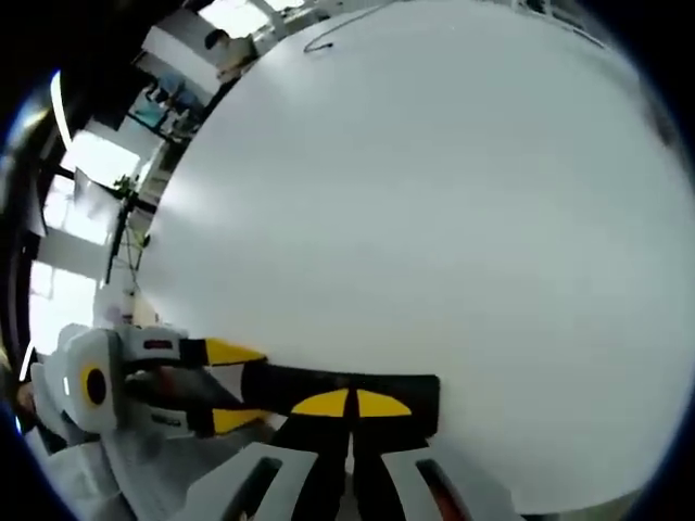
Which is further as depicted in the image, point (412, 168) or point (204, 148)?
point (204, 148)

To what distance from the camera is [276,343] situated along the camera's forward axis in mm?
173

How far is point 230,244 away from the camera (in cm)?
23.1

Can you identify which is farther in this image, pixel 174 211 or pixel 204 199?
pixel 174 211

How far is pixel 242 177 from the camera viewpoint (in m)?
0.26

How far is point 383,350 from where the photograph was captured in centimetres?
13.7

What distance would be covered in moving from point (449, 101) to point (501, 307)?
0.625ft

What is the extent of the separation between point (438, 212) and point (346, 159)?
0.10 m

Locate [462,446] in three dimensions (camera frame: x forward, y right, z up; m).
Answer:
(0.101, 0.069, -0.102)

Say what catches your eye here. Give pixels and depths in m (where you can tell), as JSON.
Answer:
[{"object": "thin dark cable", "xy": [329, 45]}, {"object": "remote control", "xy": [391, 391], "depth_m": 0.112}]

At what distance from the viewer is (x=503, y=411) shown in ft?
0.32

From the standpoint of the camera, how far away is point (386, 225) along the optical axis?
155 mm

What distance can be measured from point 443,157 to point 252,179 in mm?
216

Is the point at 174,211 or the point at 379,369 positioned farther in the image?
the point at 174,211

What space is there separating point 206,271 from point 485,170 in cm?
30.2

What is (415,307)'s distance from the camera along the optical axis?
0.442 feet

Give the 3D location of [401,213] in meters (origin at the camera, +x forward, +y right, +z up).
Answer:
(0.152, 0.037, 0.046)

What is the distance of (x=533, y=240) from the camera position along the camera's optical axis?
10.9 centimetres
